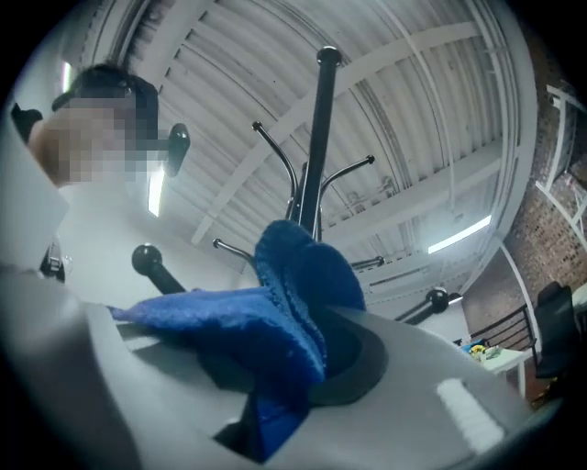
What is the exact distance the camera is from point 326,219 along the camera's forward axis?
2.197 metres

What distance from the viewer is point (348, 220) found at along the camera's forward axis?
2.108m

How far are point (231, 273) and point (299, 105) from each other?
331.6 centimetres

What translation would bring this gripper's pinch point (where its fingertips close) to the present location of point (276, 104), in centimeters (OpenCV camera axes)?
(-19.1, -132.0, 98.2)

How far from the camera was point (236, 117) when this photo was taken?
1186mm

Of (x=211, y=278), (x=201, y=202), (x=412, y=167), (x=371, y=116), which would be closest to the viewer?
(x=371, y=116)

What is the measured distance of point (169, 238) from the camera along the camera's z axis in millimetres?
2285

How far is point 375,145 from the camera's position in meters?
1.287

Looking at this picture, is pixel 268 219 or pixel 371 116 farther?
pixel 268 219

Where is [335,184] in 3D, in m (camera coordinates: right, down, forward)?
(0.503, -0.617, 1.718)

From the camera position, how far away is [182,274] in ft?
7.340

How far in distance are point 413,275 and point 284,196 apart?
356.1 cm

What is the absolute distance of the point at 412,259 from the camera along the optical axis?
8.521ft

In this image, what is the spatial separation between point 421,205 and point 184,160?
324.5 cm

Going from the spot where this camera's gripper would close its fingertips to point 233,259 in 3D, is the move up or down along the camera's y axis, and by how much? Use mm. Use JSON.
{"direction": "down", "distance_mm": 625}

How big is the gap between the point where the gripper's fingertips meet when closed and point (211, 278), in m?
3.281

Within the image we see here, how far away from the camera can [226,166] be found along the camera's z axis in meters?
1.642

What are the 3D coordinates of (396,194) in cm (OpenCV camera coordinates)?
(140.9, -52.7, 167.6)

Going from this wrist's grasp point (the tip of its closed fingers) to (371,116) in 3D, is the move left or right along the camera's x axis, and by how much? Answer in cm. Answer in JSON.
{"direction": "right", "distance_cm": 76.1}

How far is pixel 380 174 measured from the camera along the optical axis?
60.54 inches

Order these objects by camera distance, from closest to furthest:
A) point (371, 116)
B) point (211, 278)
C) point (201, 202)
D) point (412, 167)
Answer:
1. point (371, 116)
2. point (412, 167)
3. point (201, 202)
4. point (211, 278)

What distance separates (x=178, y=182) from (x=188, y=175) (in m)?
0.308

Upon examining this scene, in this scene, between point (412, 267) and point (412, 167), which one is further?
point (412, 267)

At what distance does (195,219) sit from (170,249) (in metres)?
0.812

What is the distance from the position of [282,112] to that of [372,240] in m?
2.489

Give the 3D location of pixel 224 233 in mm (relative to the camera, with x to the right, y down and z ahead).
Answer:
(-1508, 42, 2715)
